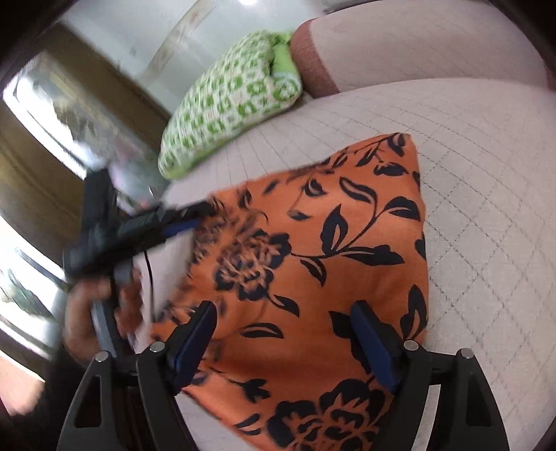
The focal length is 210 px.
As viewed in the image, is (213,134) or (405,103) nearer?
(405,103)

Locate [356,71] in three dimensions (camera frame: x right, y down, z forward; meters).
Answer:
(0.199, -0.453, 0.400)

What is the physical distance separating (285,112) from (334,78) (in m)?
0.180

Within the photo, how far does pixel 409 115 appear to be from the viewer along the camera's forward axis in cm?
27.9

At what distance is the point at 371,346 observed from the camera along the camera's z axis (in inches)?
3.18

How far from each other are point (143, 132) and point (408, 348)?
55.00 inches

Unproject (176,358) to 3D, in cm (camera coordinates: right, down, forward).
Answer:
(-4.0, 4.4, 6.6)

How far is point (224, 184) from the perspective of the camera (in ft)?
1.544

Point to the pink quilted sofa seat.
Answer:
(487, 173)

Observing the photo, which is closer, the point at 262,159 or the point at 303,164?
the point at 303,164

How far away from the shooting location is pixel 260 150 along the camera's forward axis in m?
0.470

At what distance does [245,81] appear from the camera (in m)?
0.441

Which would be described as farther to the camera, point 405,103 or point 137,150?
point 137,150

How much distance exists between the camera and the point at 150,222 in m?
0.199

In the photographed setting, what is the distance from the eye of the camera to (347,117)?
14.49 inches

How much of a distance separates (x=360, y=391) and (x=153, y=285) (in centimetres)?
47.6

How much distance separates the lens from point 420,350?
6.4 cm

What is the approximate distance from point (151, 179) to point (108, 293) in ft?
3.692
